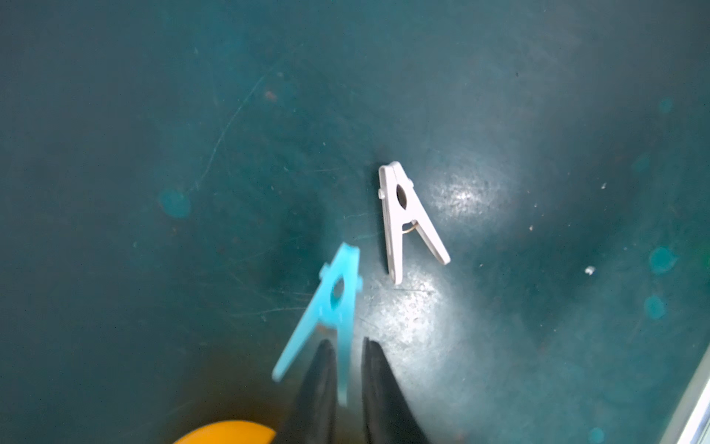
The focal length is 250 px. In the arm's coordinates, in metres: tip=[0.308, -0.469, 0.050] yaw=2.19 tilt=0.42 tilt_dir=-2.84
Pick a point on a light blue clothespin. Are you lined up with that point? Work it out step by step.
Light blue clothespin: at (331, 312)
Spot straight below the gripper: (344, 319)
Offset right in the picture ≈ -0.007 m
Offset up in the picture ≈ 0.004 m
Picture right, in the arm's axes = (cos(yaw), sin(yaw)) = (cos(2.19), sin(2.19)) = (-0.580, 0.814)
Picture up, in the arm's axes = (-sin(yaw), cos(yaw)) = (-0.814, -0.580)
Move = offset right · picture right + offset up · picture up = -0.007 · (-0.580, 0.814) + 0.004 · (-0.814, -0.580) = (0.001, -0.008) m
Goal = tip + move = (0.308, -0.469) + (0.001, -0.008) = (0.309, -0.477) m
Distance to move = √(0.001² + (-0.008)²) = 0.008 m
Lined up (within 0.02 m)? 0.008 < 0.02, so yes
